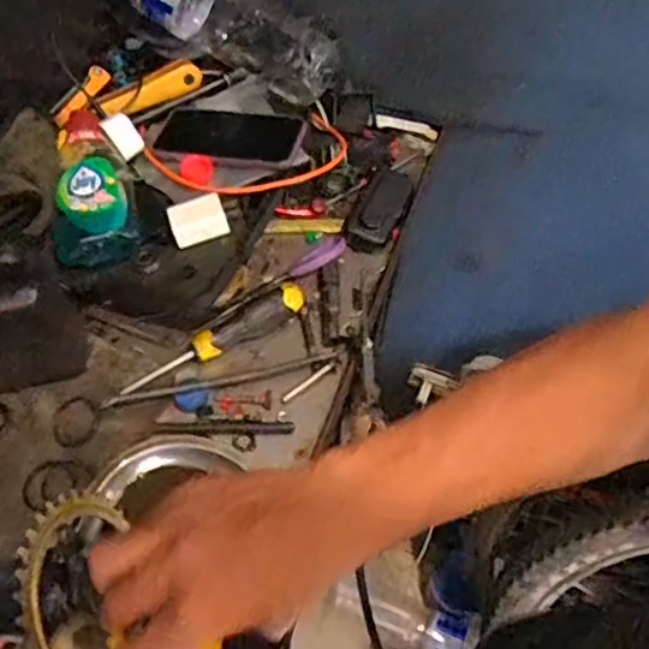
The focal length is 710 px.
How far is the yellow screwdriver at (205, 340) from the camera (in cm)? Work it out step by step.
Edges: (119, 395), (305, 289)
Real size across the line of sight ~ 19.8 cm
Apparent size = sqrt((305 - 119)**2 + (395 - 289)**2) = 214 px
Distance from the camera = focal length * real size / apparent size = 710 * 19.8 / 214 = 65.7 cm
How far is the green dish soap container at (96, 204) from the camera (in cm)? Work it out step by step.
Edges: (94, 152), (94, 270)
Real size across the line of sight ~ 10.9 cm
Apparent size = 270 - 152 = 118 px
Distance from the camera = focal length * real size / apparent size = 710 * 10.9 / 118 = 65.6 cm
